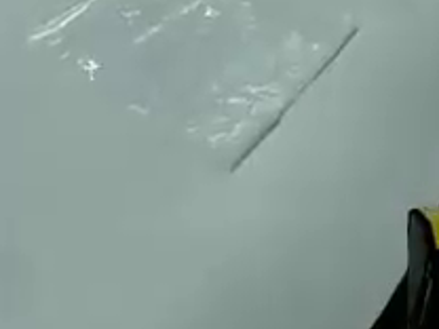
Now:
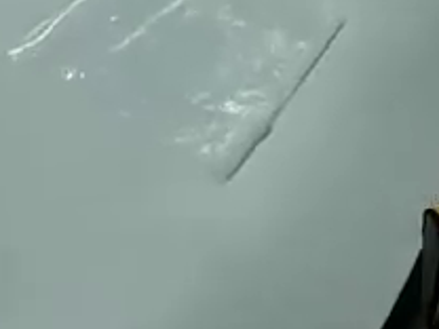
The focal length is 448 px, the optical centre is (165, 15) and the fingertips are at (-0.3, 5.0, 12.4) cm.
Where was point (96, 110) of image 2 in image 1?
[109, 102]
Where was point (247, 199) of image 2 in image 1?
[253, 192]
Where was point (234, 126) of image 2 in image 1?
[243, 119]
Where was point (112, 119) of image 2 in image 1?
[125, 108]
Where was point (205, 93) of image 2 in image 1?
[217, 88]
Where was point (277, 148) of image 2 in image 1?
[284, 143]
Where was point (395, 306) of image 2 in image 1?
[386, 308]
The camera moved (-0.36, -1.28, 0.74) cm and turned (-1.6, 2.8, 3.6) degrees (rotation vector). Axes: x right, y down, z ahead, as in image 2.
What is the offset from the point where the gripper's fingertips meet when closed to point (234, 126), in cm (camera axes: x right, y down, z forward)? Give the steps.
Match in image 1: (243, 119)
Lens distortion: small
Corrected for the turn = (243, 119) rotated by (1.6, -2.8, -3.6) degrees = (226, 101)
Shift in y = 101 − 126 = -25 px
Pixels from centre = 101 − 15 = 86 px
Depth = (focal length × move down − pixels from centre × move ahead) / shift = (448 × (-1.28) − 86 × 0.74) / (-25) = (-573.44 − 63.64) / (-25) = -637.08 / (-25) = 25.5 cm
Right of the camera ≈ 4.1 cm
Down from the camera ≈ 6.5 cm
Offset = (right, down, depth) − fingertips = (4.1, 6.5, 25.5) − (-0.3, 5.0, 12.4) = (4.4, 1.5, 13.1) cm
If I closed now, would that point be between the fingertips? no
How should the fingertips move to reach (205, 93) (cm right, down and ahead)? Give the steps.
Match in image 1: (217, 88)
Lens distortion: small
Corrected for the turn = (217, 88) rotated by (1.6, -2.8, -3.6) degrees = (199, 72)
Shift in y = 72 − 93 = -21 px
Pixels from centre = 72 − 15 = 57 px
Depth = (focal length × move down − pixels from centre × move ahead) / shift = (448 × (-1.28) − 57 × 0.74) / (-21) = (-573.44 − 42.18) / (-21) = -615.62 / (-21) = 29.3 cm
Right of the camera = (x − centre x) × depth / focal length = (205 − 165) × 29.3 / 448 = 2.6 cm
Down from the camera = (y − centre y) × depth / focal length = (93 − 15) × 29.3 / 448 = 5.1 cm
Offset = (right, down, depth) − fingertips = (2.6, 5.1, 29.3) − (-0.3, 5.0, 12.4) = (2.9, 0.1, 16.9) cm
If I closed now, would that point be between the fingertips? no
